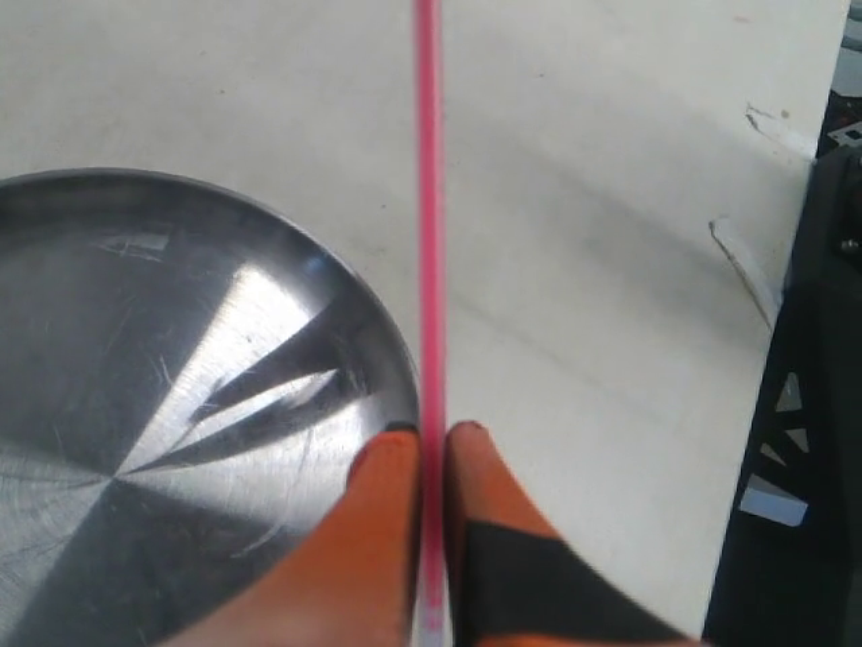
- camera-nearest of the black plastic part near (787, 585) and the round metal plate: round metal plate
